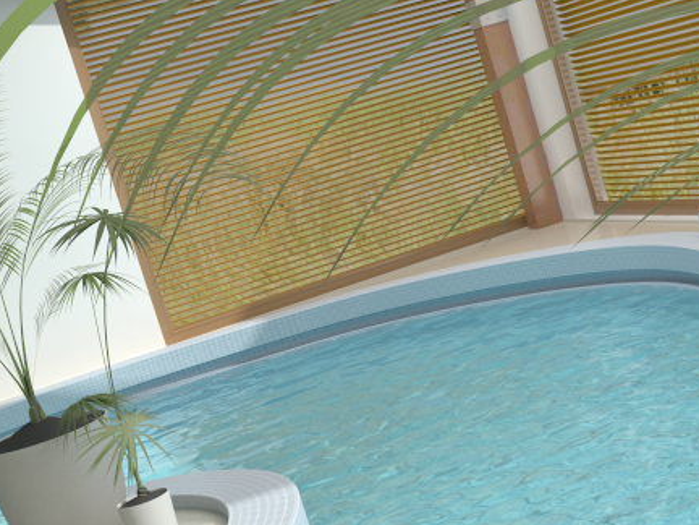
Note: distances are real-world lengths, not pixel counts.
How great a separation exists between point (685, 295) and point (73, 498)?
5171 millimetres

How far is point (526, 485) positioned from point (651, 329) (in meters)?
2.99

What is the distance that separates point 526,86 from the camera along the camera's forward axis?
15.0m

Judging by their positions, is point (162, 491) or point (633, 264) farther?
point (633, 264)

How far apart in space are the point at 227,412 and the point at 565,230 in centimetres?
440

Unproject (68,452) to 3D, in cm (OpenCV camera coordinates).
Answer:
(-138, 94, 736)

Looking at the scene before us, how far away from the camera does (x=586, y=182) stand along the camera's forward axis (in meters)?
14.9

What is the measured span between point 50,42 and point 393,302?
13.4 ft

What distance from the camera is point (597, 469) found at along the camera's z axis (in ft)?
23.3

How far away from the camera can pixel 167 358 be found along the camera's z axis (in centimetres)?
1371

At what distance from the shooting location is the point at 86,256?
14291 millimetres

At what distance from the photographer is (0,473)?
738 cm

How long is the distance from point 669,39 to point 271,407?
16.1 ft

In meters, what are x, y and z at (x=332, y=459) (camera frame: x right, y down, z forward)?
(-0.10, 1.23, 9.03)

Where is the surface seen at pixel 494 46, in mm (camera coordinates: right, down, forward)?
(1510, -2252, 14920)

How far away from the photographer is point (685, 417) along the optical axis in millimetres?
7496

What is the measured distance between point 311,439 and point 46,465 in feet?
8.93

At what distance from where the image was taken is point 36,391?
13.7m

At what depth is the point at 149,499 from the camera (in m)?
6.86
